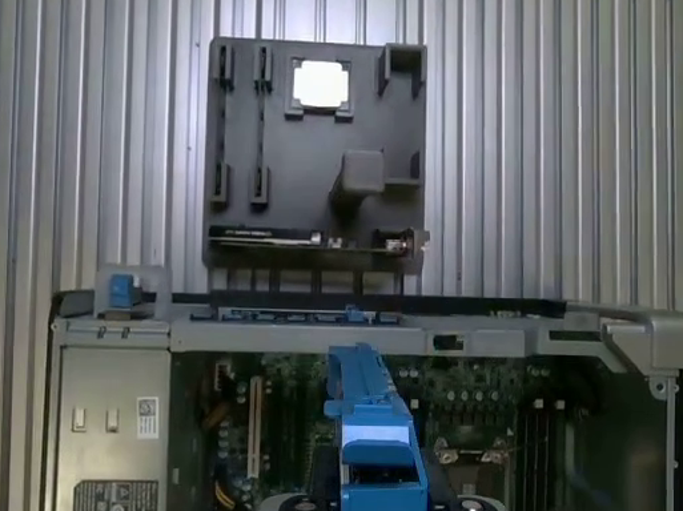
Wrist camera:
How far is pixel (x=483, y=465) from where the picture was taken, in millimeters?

483 millimeters

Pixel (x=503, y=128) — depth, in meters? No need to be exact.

0.52 meters

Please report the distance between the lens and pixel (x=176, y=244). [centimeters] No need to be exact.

48 centimeters

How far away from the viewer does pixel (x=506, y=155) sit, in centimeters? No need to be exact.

52 centimeters

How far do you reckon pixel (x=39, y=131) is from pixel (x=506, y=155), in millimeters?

446 millimeters

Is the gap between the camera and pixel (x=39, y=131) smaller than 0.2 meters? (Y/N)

N

